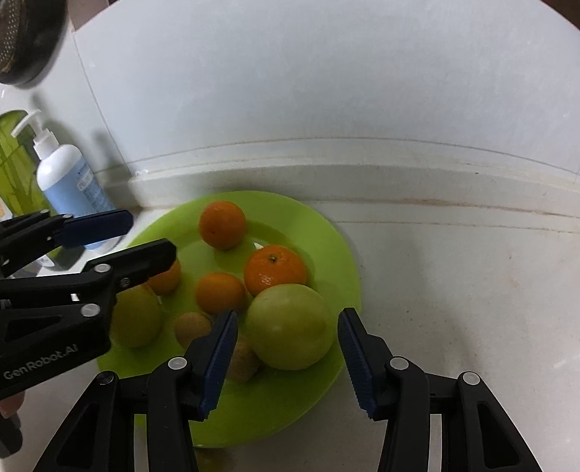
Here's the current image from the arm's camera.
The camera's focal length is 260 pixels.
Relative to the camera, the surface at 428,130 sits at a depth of 7.7 in.
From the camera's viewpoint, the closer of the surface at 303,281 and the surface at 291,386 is the surface at 291,386.
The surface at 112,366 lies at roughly 5.5 in from the camera.
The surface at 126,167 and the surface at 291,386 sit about 11.8 in from each other.
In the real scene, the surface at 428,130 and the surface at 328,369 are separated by 8.3 in, point to point.
